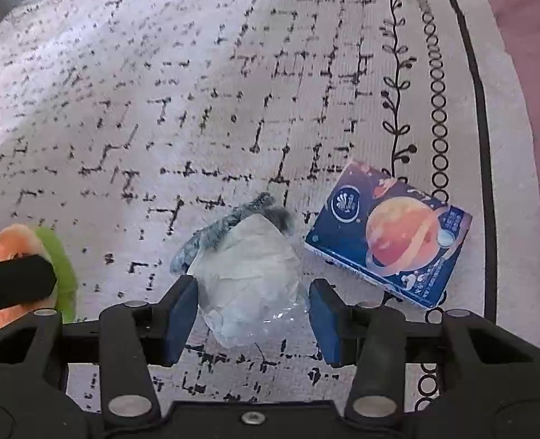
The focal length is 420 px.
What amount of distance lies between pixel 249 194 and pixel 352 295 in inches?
3.39

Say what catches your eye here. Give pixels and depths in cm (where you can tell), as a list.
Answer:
- clear bag (250, 281)
- dark blue pack (390, 239): 19.0 cm

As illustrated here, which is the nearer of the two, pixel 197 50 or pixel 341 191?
pixel 341 191

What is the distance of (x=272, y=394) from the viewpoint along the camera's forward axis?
0.19 meters

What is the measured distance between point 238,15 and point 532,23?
0.25 m

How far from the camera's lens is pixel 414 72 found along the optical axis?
0.26 metres

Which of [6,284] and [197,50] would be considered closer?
[6,284]

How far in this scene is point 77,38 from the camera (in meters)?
0.44

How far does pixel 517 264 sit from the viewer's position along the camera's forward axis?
185 mm

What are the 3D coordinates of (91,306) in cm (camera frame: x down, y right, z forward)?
(5.4, -10.6, 23.2)

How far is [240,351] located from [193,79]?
0.687ft

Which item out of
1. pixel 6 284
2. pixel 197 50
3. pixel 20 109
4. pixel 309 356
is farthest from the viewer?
pixel 20 109

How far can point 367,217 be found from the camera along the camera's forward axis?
195 mm

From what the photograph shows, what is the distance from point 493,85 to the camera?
240 mm

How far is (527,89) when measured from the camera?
0.23m

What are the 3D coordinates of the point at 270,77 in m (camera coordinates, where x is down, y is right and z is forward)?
(-0.102, 0.000, 0.289)

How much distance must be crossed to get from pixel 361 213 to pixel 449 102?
111 mm

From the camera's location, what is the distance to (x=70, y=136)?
32.1 cm
